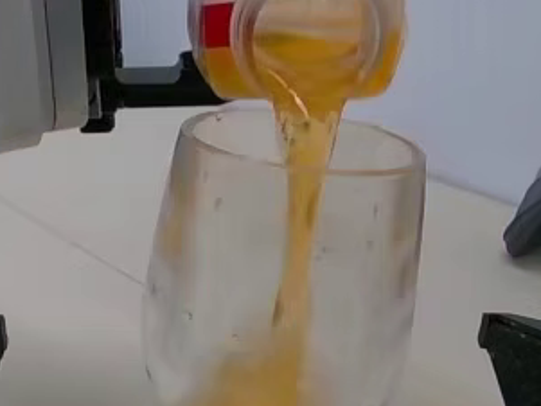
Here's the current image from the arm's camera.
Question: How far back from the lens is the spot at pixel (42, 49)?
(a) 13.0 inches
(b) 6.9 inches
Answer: b

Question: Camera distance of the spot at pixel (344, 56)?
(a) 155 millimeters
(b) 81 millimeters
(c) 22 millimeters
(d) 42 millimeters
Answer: a

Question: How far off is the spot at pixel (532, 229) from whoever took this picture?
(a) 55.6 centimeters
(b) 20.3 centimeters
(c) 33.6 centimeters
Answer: a

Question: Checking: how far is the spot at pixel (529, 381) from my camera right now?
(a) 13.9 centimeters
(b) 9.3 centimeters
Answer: b

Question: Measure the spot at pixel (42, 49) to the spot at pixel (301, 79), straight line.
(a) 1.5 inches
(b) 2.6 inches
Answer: b

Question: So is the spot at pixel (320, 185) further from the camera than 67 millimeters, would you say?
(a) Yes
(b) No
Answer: a

